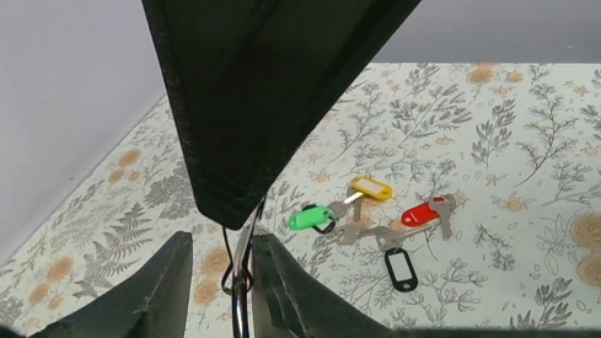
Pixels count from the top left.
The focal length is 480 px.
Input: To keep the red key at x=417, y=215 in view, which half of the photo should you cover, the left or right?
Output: left
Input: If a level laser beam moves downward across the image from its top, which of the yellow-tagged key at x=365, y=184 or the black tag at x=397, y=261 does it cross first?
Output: the yellow-tagged key
